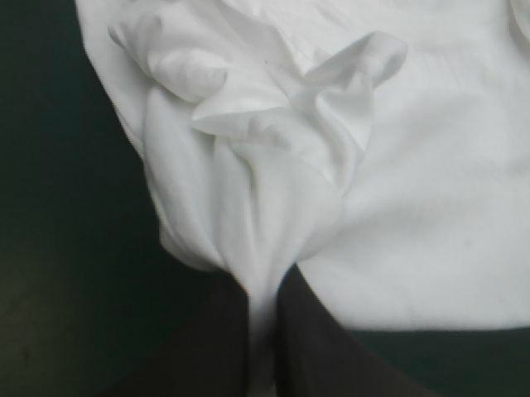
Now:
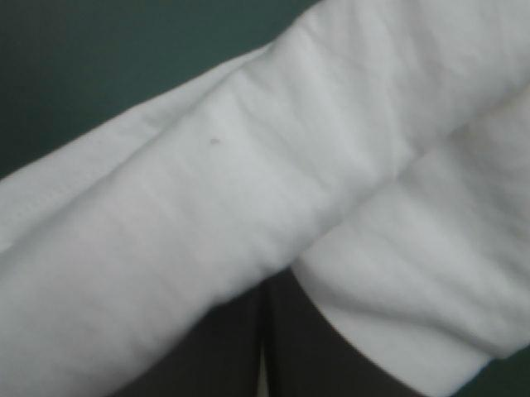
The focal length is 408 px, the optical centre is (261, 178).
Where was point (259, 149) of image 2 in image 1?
out of view
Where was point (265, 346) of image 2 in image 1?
on the gripper
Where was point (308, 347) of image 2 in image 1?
on the gripper
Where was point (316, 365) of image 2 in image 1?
on the gripper
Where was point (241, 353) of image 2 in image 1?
on the gripper
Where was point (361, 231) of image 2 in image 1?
out of view
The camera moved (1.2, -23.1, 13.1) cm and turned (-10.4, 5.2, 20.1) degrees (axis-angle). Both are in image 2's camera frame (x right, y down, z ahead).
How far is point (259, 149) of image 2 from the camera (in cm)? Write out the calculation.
In image 1: out of view, so can't triangulate
Depth by eye ≈ 9.4 cm
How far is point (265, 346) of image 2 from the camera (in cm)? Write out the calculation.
In image 1: it moves with the camera, so can't triangulate
Depth by eye ≈ 10.6 cm
